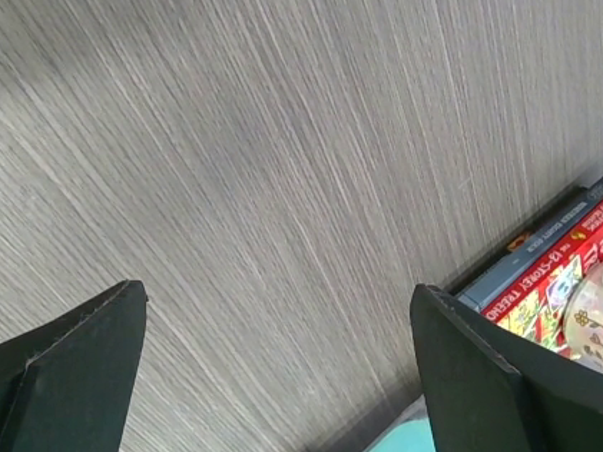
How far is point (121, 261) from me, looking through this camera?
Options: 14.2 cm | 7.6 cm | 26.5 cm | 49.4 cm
26.5 cm
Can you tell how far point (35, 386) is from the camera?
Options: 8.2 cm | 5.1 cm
8.2 cm
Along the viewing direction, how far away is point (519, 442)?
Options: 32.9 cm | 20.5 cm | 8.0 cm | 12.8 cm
8.0 cm
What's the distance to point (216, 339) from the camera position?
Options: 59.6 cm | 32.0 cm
32.0 cm
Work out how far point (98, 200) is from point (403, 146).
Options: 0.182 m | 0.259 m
0.182 m
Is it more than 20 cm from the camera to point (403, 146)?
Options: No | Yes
Yes
